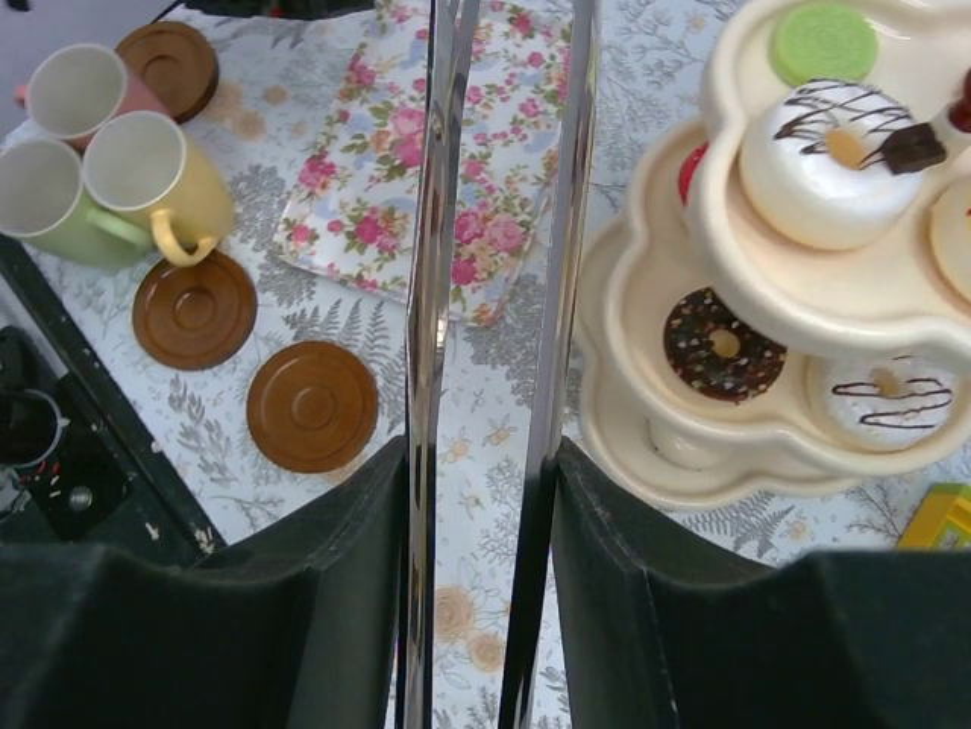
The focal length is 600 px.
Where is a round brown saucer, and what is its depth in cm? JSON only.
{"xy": [311, 406], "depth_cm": 49.2}
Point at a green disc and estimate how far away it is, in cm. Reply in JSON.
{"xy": [824, 38], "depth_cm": 26.2}
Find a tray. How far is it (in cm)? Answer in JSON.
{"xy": [871, 299], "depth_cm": 22.6}
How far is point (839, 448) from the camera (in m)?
0.32
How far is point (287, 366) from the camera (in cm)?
49.7
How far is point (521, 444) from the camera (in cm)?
48.2
